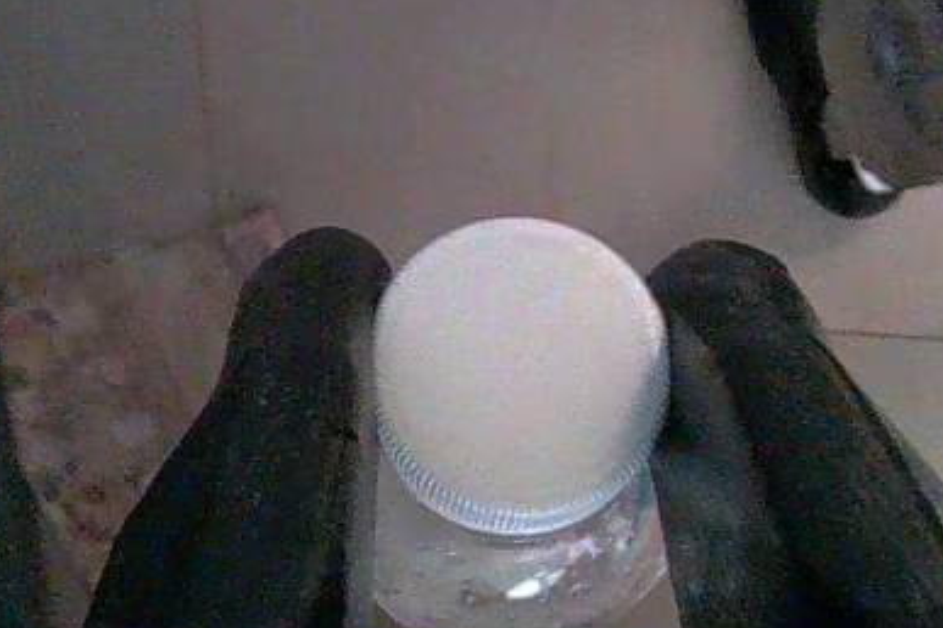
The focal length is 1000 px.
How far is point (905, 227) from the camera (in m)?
0.616
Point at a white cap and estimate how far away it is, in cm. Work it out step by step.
Location: (520, 337)
Edge pixels: (521, 220), (521, 534)
Span in pixels = 534 - 220 = 314 px
Real span ≈ 2.7 cm
Depth = focal length × real span / span in pixels = 1000 × 2.7 / 314 = 8.6 cm
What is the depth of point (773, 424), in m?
0.071
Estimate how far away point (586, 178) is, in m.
0.641
